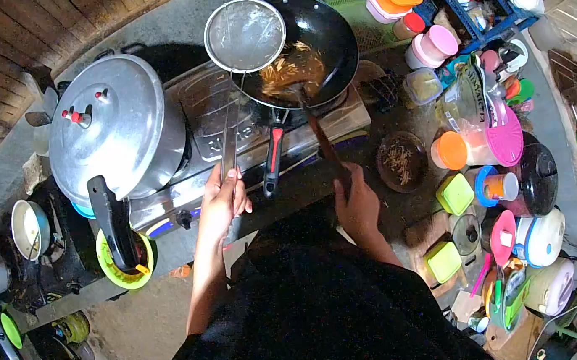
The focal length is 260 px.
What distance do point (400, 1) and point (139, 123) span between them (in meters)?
0.850

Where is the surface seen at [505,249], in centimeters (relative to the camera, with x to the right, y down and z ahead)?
(82.8, 26.0, 69.6)

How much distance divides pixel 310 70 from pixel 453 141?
1.673 ft

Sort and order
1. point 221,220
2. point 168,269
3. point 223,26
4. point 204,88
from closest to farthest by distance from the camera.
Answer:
point 221,220
point 223,26
point 204,88
point 168,269

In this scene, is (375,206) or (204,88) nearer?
(375,206)

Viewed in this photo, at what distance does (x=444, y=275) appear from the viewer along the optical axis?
0.667 m

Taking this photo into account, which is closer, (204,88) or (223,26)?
(223,26)

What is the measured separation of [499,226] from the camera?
697 mm

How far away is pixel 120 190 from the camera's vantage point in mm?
381

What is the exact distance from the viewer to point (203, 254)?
347 millimetres

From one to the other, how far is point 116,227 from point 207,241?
0.188m

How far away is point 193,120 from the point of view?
0.612 metres

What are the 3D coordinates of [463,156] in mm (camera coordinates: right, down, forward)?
(579, -81, 708)

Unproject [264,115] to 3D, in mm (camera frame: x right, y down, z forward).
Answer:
(-60, -161, 627)

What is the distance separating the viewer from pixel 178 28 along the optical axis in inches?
23.27

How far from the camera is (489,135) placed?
1.935 ft

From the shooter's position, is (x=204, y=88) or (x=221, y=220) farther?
(x=204, y=88)

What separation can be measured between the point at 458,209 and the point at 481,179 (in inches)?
5.35

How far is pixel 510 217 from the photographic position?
68.5cm

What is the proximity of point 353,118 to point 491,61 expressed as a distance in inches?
20.49

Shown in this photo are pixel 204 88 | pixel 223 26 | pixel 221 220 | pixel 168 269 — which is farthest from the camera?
pixel 168 269

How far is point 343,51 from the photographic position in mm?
606

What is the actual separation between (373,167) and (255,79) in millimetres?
427
